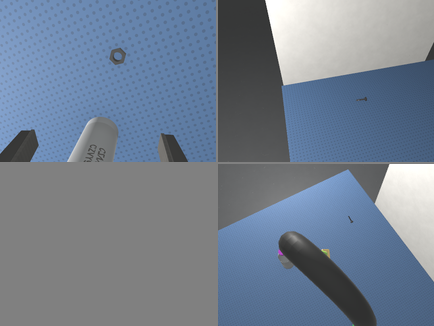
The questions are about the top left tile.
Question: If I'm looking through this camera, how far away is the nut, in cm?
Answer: About 22.2 cm.

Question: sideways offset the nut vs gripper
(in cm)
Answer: Right: 0.5 cm.

